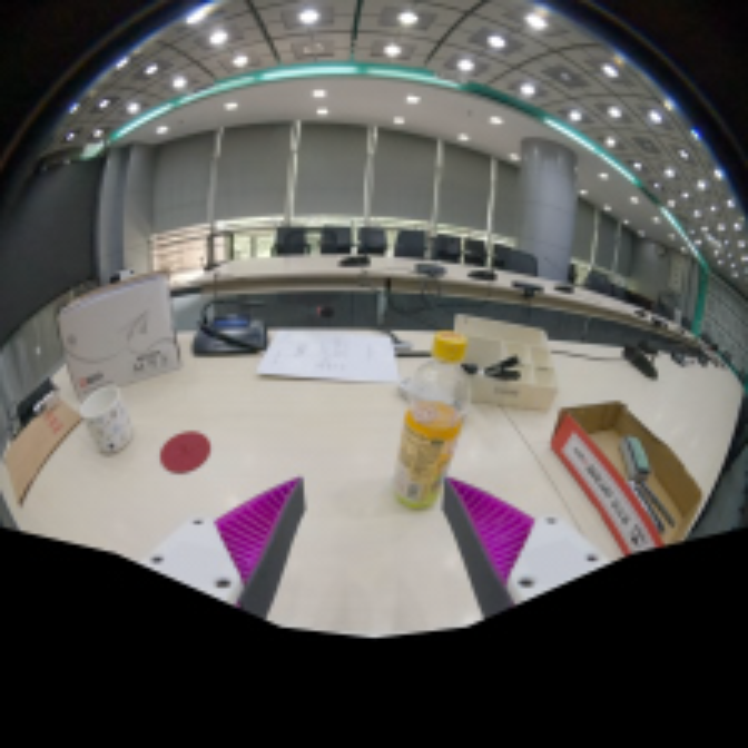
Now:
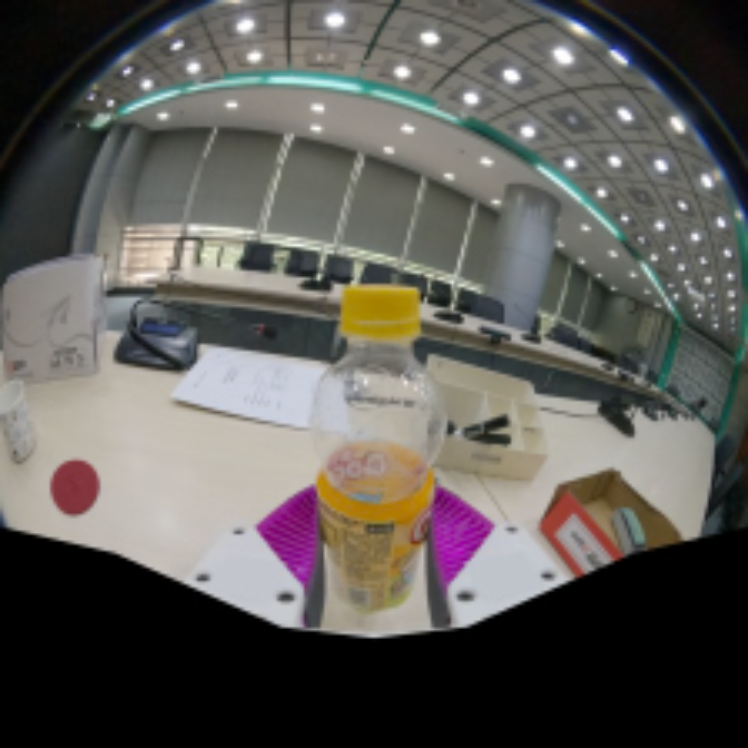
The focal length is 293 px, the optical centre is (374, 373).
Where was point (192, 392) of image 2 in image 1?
[273, 367]
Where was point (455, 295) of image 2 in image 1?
[490, 251]
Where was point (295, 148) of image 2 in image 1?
[306, 133]
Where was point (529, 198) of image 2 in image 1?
[544, 151]
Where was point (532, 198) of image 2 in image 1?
[547, 151]
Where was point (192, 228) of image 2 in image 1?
[219, 224]
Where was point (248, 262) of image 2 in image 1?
[283, 247]
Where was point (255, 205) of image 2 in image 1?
[278, 192]
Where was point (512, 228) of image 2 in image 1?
[534, 182]
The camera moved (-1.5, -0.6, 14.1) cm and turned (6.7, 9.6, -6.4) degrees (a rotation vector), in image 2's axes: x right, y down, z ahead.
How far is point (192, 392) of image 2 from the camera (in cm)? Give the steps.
In image 1: (273, 367)
Lens distortion: too large to triangulate
Depth by eye ≈ 40.1 cm
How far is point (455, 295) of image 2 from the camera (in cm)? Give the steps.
In image 1: (490, 251)
Lens distortion: too large to triangulate
Depth by eye ≈ 609.8 cm
